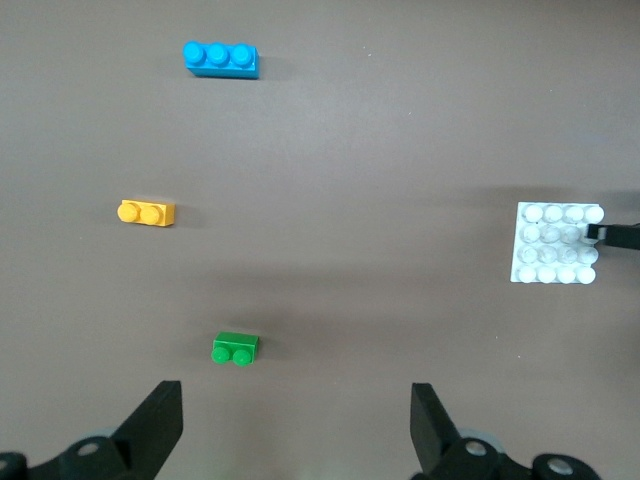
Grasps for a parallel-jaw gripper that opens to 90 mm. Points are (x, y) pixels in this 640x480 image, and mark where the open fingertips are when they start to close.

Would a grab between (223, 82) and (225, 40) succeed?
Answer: Yes

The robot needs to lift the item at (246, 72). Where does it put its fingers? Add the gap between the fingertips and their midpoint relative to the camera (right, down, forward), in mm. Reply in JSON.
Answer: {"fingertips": [[224, 41], [224, 81]], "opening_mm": 53, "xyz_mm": [-138, -256, 540]}

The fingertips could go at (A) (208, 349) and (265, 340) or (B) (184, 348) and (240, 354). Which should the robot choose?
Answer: A

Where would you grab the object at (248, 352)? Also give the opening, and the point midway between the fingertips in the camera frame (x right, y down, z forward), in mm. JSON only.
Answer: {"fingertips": [[233, 364], [234, 327]], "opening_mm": 62, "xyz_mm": [-140, 160, 606]}

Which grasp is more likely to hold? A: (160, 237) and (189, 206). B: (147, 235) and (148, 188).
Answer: B

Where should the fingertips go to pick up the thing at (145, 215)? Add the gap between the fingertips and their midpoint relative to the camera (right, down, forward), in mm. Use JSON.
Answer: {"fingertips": [[147, 229], [149, 195]], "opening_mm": 50, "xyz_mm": [-257, -48, 570]}

